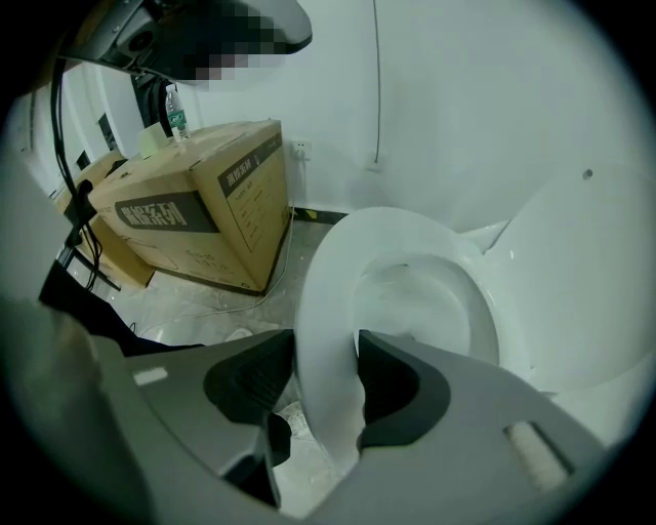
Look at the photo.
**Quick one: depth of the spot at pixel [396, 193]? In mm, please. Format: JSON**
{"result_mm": 713}

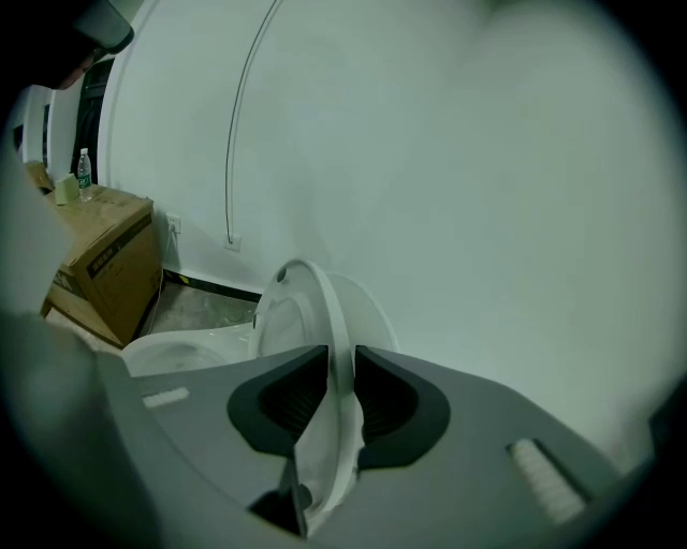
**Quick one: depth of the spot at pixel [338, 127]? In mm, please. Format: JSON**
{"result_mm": 511}

